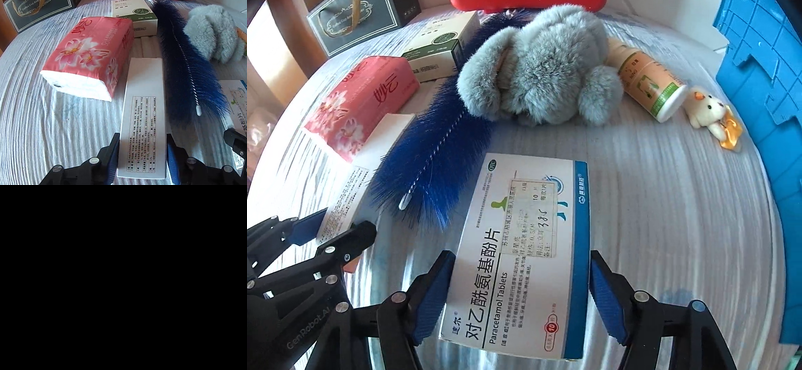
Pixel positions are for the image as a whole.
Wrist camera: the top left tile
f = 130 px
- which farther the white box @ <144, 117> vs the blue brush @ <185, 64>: the blue brush
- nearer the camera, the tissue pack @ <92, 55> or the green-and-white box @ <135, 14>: the tissue pack
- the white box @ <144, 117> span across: 39 mm
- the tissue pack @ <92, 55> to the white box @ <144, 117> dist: 80 mm
